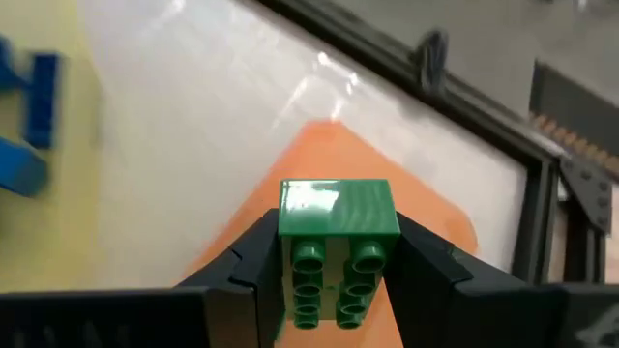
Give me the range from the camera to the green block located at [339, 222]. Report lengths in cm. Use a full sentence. Along the camera's viewing axis, the green block located at [339, 222] is 8.4 cm out.
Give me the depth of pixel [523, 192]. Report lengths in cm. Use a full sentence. In this image, the depth of pixel [523, 192] is roughly 30.3 cm.
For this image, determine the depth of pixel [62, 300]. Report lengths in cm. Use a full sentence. From the lens, pixel [62, 300] is about 3.5 cm away.
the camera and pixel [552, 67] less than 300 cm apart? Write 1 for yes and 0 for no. 1
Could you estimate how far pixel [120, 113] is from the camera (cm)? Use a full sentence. The camera is separated from pixel [120, 113] by 24.2 cm.
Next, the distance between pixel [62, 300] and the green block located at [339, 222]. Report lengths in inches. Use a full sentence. Going straight from pixel [62, 300] to the green block located at [339, 222] covers 2.4 in.
